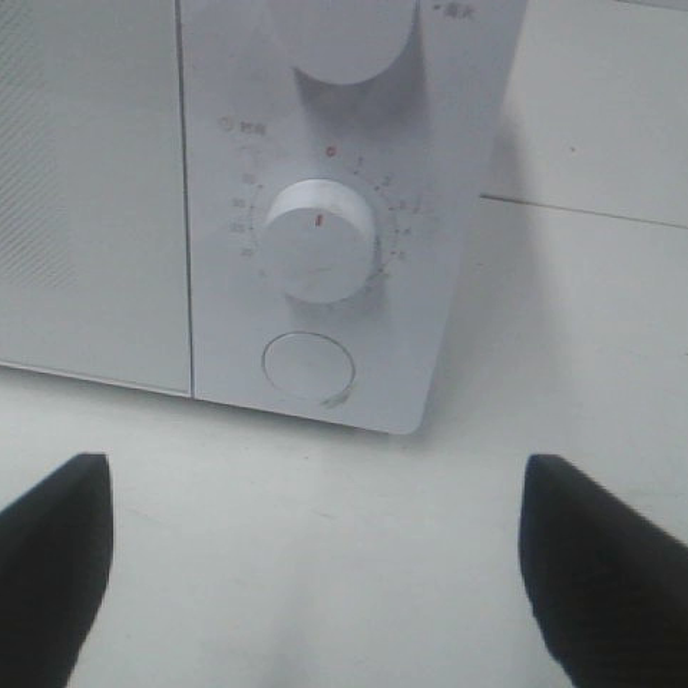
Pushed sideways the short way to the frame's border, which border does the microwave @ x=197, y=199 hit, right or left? left
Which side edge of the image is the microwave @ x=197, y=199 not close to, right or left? right
